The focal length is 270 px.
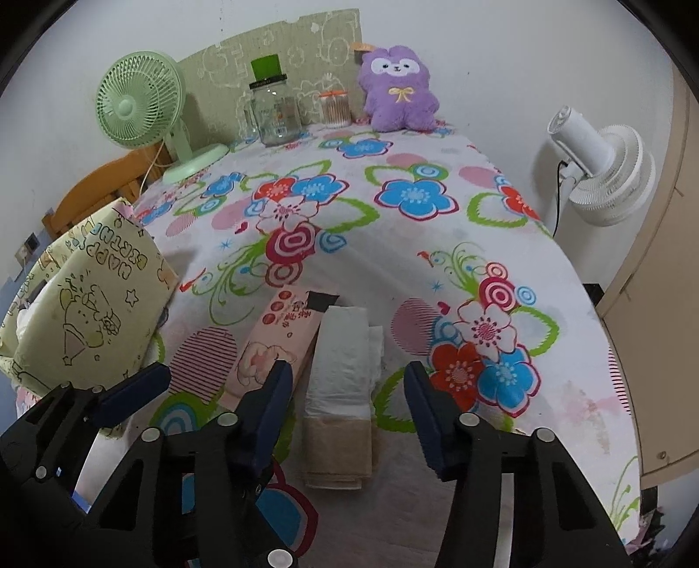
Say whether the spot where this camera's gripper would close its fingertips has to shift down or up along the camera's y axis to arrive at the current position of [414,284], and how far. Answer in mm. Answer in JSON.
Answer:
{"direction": "up", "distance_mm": 47}

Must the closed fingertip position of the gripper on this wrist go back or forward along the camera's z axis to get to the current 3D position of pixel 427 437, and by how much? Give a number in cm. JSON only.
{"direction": "back", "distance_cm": 5.0}

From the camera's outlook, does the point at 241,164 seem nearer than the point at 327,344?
No

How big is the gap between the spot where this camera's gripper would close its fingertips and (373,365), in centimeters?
1.5

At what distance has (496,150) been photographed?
1.741 feet

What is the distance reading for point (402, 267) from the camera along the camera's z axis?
0.185 m

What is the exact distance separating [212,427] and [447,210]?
0.784 ft

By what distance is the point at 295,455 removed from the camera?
11.5 cm

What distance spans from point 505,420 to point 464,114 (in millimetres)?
645

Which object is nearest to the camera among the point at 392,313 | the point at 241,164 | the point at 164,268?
the point at 392,313

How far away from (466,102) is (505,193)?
1.355 feet

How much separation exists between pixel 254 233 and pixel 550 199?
2.693 feet

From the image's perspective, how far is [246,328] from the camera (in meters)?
0.171

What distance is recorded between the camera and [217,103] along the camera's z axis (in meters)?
0.471

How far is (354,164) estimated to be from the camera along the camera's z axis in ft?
1.036

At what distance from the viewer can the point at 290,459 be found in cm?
11.3

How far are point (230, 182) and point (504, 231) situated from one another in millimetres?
365

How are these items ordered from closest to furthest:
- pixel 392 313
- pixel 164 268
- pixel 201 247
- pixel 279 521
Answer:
pixel 279 521, pixel 392 313, pixel 164 268, pixel 201 247

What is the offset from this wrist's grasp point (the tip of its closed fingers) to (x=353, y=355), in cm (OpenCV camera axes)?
(0.2, -0.9, 0.5)

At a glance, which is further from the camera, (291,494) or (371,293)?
(371,293)

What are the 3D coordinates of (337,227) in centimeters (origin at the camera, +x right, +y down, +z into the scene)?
(-0.9, -6.2, 22.7)

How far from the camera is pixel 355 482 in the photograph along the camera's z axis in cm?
9.7

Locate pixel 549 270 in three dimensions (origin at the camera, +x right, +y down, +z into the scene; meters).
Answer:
(0.156, -0.022, 0.164)

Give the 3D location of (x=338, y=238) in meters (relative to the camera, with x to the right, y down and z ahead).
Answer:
(-0.007, -0.050, 0.216)

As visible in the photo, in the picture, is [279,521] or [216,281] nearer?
[279,521]

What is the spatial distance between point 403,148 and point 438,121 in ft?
0.692

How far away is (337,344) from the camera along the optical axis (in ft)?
0.454
